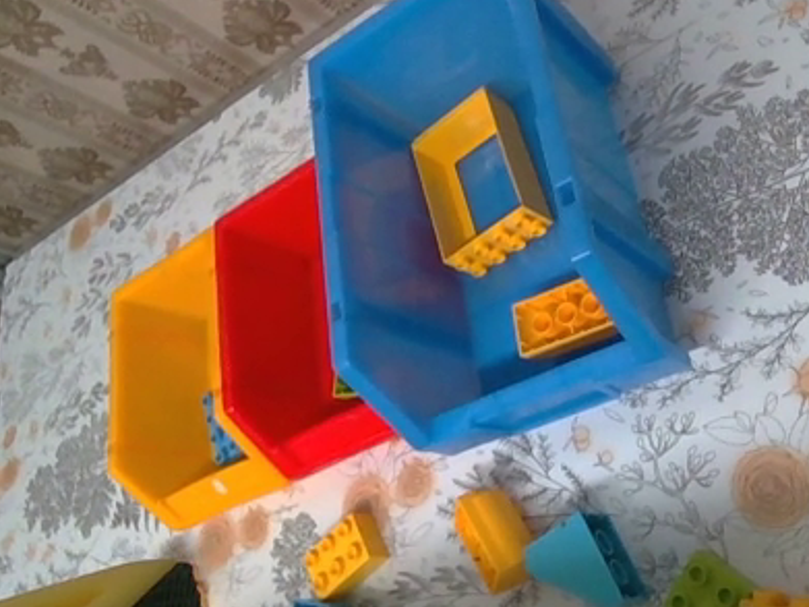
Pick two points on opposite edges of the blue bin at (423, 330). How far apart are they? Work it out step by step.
Real size ≈ 17.3 cm
Edge pixels: (323, 233), (621, 148)
Size in pixels = √((621 - 323)² + (233 - 148)²) = 310 px
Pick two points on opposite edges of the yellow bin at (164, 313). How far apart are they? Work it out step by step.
Real size ≈ 18.3 cm
Edge pixels: (138, 277), (211, 517)
Size in pixels = √((211 - 138)² + (517 - 277)²) = 251 px
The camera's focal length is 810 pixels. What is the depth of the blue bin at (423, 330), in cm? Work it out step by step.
Distance from the camera = focal length · real size / size in pixels = 810 · 17.3 / 310 = 45.2 cm
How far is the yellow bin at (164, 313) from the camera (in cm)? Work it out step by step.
Distance from the camera = focal length · real size / size in pixels = 810 · 18.3 / 251 = 59.1 cm
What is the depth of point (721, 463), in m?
0.400
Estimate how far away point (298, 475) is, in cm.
51.3
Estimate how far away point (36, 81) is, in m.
0.715
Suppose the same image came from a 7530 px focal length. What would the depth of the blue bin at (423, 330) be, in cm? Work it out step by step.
Distance from the camera = focal length · real size / size in pixels = 7530 · 17.3 / 310 = 420.2 cm
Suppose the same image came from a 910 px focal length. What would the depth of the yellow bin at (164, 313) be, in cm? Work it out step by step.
Distance from the camera = focal length · real size / size in pixels = 910 · 18.3 / 251 = 66.3 cm
